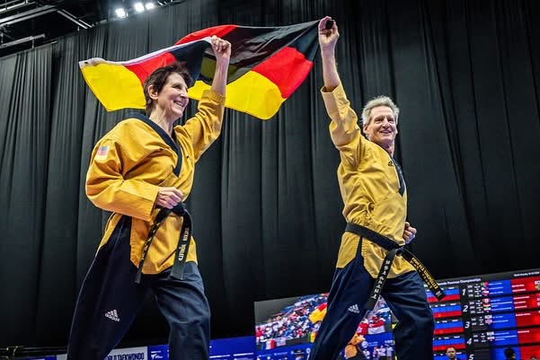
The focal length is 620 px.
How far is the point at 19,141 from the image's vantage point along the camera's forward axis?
29.9 feet

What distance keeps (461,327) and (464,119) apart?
228cm

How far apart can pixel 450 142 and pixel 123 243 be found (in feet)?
17.5

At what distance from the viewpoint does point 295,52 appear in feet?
13.2

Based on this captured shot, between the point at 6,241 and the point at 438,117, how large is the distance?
5940 millimetres

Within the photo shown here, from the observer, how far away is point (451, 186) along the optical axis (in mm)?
6566

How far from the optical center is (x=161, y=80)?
250 cm

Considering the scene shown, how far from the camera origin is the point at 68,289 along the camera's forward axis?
8039 mm

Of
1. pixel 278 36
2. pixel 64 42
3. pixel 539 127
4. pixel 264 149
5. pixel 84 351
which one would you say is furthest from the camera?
pixel 64 42

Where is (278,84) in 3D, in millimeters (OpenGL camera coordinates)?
(51, 600, -3908)

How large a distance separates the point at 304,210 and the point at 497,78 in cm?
260

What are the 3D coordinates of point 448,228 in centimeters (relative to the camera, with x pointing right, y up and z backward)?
(187, -51, -650)

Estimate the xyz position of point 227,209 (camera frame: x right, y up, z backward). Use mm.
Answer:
(-518, -364, -7613)

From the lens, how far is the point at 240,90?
385cm

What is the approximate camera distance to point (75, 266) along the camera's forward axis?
8172mm

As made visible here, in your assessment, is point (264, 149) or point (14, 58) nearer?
point (264, 149)

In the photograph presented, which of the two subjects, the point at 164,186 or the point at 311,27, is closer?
the point at 164,186

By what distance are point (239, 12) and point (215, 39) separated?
237 inches

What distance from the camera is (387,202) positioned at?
2666 mm

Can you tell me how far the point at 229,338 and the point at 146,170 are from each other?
16.9 ft

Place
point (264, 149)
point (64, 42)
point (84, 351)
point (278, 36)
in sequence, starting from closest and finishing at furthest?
point (84, 351)
point (278, 36)
point (264, 149)
point (64, 42)

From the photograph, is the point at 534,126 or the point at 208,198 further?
the point at 208,198

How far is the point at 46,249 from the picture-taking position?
8.34m
